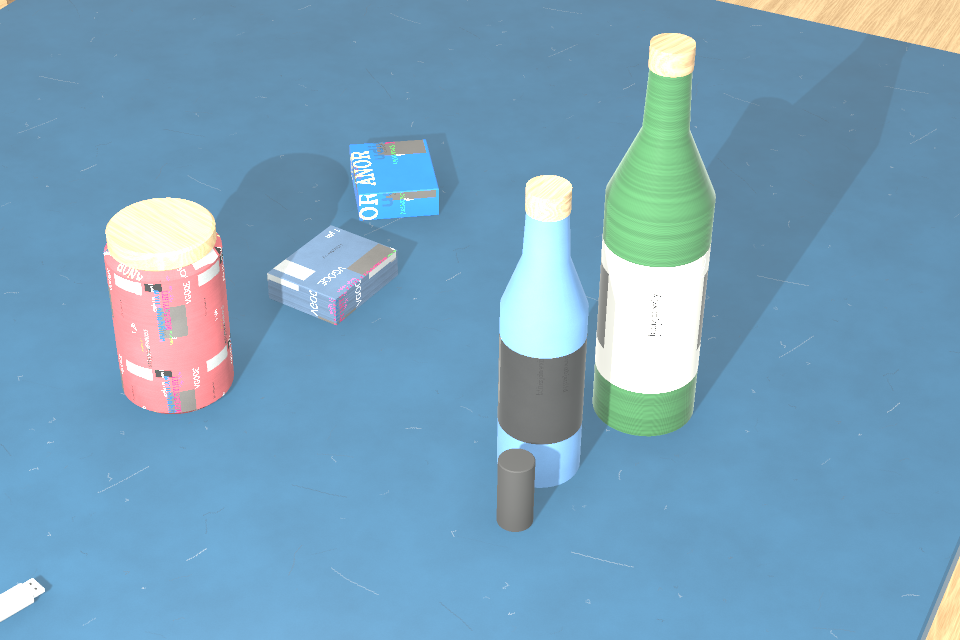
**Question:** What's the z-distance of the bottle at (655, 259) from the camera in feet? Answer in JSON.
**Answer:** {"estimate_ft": 3.9}

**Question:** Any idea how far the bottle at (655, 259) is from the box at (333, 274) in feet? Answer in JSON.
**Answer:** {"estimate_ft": 1.0}

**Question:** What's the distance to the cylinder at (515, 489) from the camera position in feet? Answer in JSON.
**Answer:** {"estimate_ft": 3.8}

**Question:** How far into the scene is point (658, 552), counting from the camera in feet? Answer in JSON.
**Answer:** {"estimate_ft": 3.9}

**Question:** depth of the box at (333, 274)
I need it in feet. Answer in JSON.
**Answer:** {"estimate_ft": 4.6}

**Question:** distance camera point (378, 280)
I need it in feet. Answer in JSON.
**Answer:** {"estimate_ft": 4.7}

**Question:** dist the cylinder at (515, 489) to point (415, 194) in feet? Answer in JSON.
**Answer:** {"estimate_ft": 1.3}

